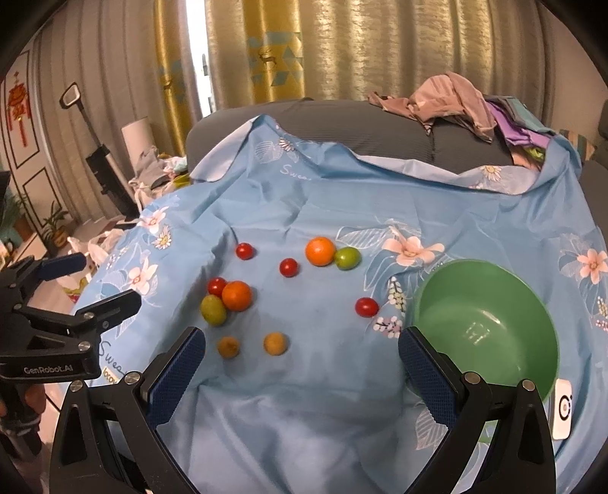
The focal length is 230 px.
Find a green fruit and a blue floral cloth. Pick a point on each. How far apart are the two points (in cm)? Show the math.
Green fruit: pixel (347, 257), depth ≈ 34.2 cm
Blue floral cloth: pixel (304, 399), depth ≈ 19.8 cm
Gap across the image ≈ 15.2 cm
Depth gap = 34.2 - 19.8 = 14.4 cm
Distance = √(gap across the image² + depth gap²) = √(15.2² + 14.4²) = 20.9 cm
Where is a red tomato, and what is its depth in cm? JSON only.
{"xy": [217, 286], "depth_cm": 32.1}
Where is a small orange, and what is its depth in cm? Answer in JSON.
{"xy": [320, 251], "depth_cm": 34.9}
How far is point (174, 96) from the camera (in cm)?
84.0
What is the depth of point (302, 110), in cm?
57.0
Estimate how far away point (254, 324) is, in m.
0.30
